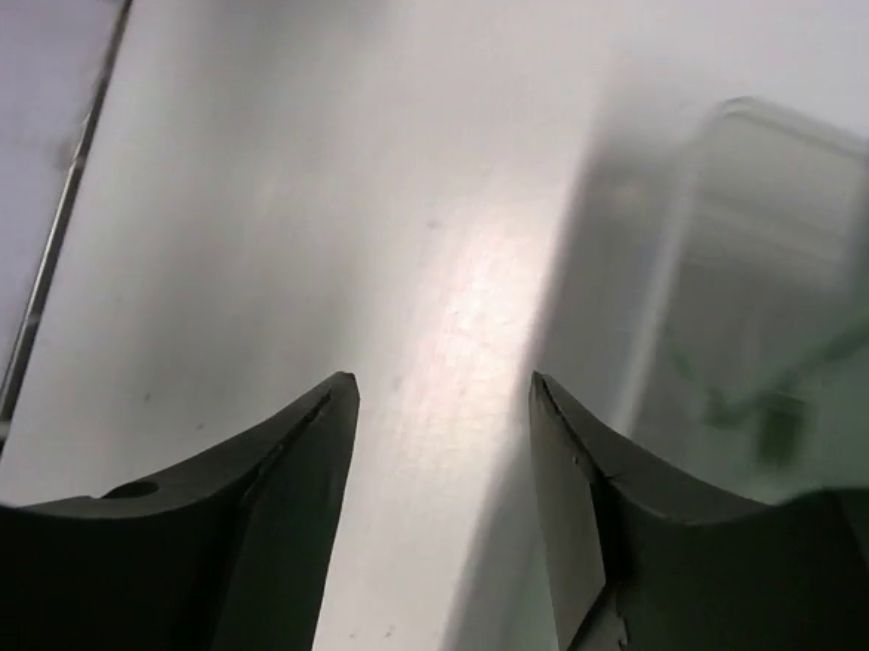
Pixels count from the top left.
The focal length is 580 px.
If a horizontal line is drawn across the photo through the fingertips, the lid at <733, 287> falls above it.
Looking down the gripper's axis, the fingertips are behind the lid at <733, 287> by 0.194 m.
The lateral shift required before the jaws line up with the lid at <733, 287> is 0.191 m right.
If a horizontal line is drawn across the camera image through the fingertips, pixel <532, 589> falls below it.
